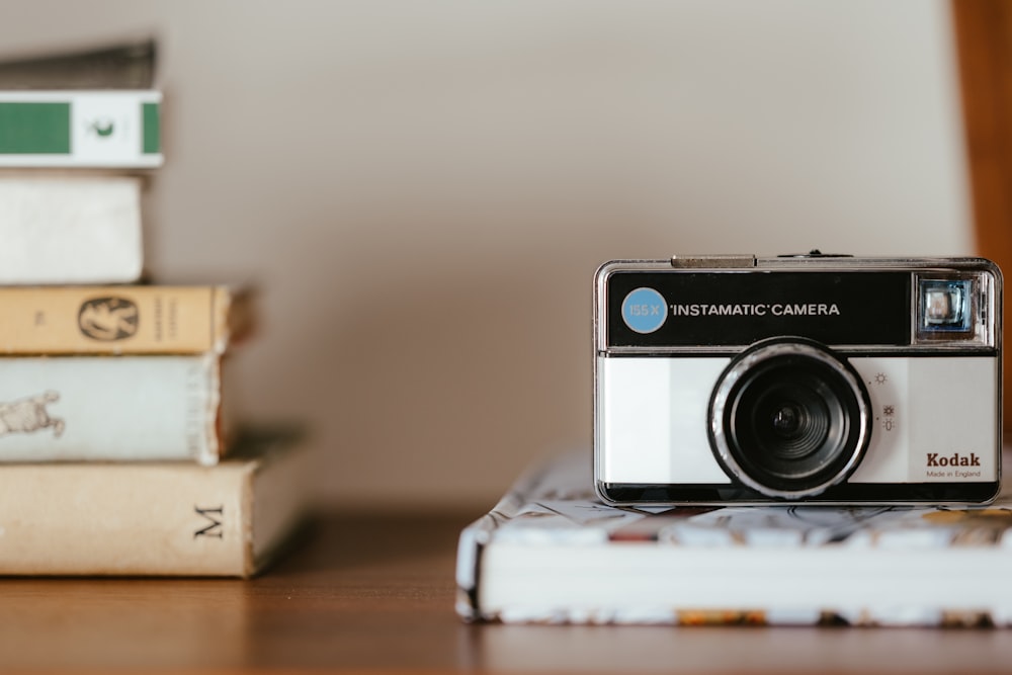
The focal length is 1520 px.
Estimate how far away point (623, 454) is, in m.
0.415
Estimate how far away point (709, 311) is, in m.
0.414
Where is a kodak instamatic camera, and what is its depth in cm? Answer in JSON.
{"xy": [797, 380], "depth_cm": 41.5}
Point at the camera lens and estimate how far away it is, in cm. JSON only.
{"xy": [788, 419], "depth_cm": 42.4}
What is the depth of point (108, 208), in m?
0.443
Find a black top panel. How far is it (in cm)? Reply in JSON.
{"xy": [757, 307], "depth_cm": 41.3}
